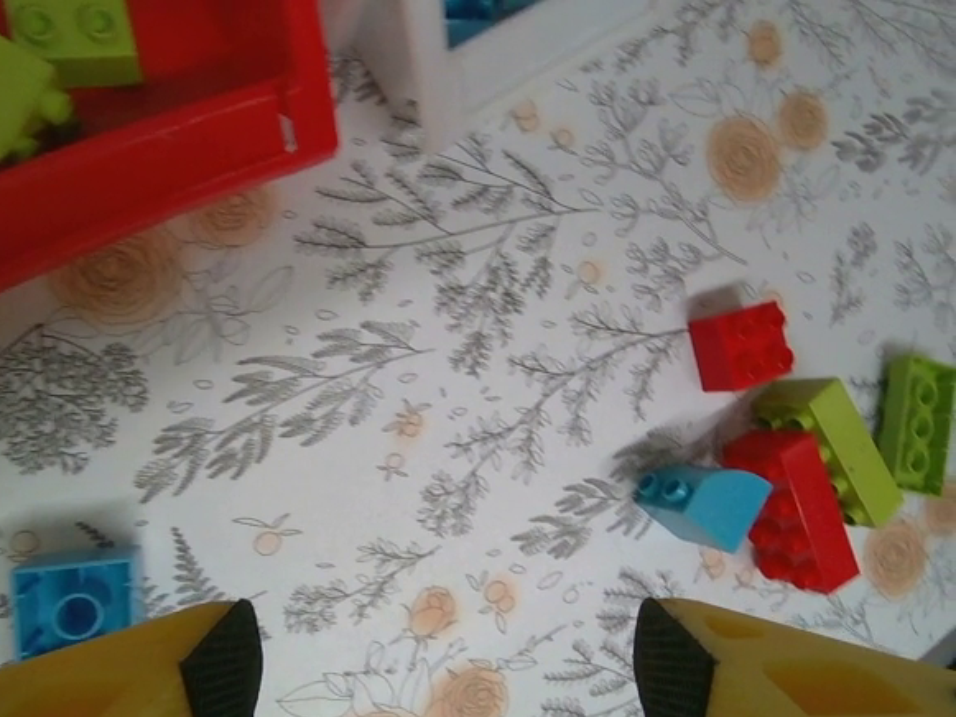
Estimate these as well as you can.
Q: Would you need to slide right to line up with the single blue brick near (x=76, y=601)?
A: No.
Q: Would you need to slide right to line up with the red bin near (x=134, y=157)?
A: No.
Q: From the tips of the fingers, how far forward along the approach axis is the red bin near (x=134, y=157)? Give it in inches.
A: Approx. 4.3 in.
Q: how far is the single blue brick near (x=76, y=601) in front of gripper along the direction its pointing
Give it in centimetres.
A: Approx. 7.0 cm.
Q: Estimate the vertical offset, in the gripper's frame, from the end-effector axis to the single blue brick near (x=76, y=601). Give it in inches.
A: 2.5 in down.
